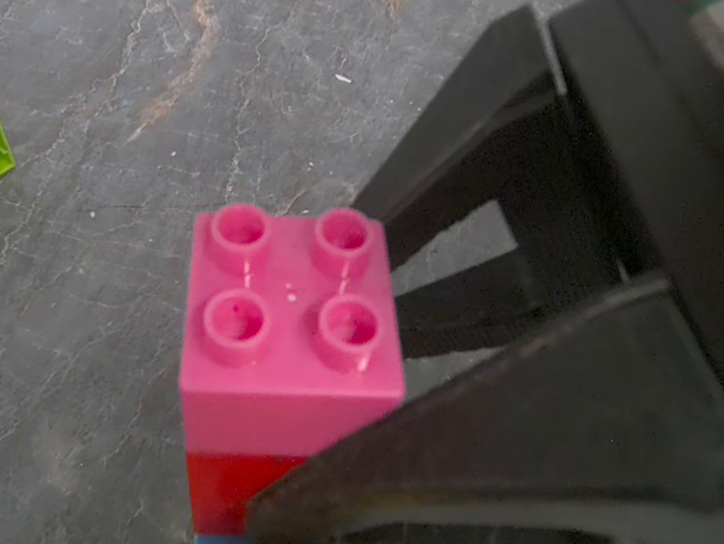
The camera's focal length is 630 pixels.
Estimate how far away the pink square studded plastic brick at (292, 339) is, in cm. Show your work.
Real size ~ 3.6 cm
Edges: (290, 456), (296, 218)
Apparent size = sqrt((296 - 290)**2 + (456 - 218)**2) = 238 px
Depth = focal length * real size / apparent size = 630 * 3.6 / 238 = 9.5 cm
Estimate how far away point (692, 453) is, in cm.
5.9
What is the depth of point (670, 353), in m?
0.063
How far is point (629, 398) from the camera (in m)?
0.064
